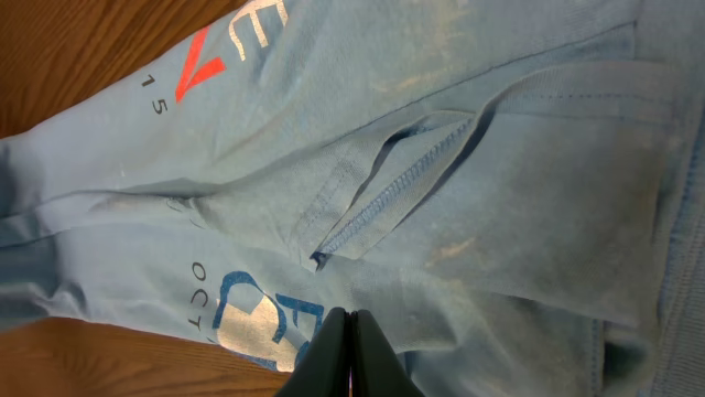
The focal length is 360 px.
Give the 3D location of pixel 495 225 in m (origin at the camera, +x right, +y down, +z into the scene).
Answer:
(0.055, 0.011, 0.134)

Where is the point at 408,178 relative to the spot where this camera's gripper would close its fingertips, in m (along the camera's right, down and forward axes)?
(0.024, -0.042, 0.049)

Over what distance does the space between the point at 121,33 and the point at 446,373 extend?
29.2cm

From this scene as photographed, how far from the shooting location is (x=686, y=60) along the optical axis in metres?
0.11

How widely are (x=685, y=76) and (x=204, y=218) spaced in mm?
219

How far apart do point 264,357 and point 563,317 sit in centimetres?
16.6

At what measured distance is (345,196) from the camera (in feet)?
0.52

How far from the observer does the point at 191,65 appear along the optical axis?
204 mm

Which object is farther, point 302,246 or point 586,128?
point 302,246

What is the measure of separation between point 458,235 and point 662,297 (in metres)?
0.07

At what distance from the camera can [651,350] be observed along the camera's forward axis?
12.2 centimetres

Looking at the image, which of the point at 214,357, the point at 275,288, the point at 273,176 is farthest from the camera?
the point at 214,357

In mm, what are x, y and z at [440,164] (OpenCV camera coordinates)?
(35, -12, 137)

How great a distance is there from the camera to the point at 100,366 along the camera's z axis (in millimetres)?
393

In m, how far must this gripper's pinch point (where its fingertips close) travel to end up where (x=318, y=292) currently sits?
0.10

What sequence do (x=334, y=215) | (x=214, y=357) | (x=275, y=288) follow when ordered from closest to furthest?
(x=334, y=215), (x=275, y=288), (x=214, y=357)

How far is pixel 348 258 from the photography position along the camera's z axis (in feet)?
0.58

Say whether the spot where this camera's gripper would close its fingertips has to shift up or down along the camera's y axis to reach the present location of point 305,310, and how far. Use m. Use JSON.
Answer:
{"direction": "down", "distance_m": 0.028}

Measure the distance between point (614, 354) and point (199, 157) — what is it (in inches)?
8.65

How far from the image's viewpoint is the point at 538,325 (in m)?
0.14

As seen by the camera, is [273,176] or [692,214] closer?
[692,214]

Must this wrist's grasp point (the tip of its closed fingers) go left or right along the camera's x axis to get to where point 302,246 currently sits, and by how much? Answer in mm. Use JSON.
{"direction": "left", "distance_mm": 23}

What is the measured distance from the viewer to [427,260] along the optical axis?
0.488 ft

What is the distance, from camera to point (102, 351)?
0.38 m

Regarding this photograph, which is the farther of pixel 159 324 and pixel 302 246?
pixel 159 324

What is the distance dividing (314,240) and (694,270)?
141mm

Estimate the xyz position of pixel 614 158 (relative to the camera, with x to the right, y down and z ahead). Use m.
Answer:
(0.087, -0.013, 0.116)
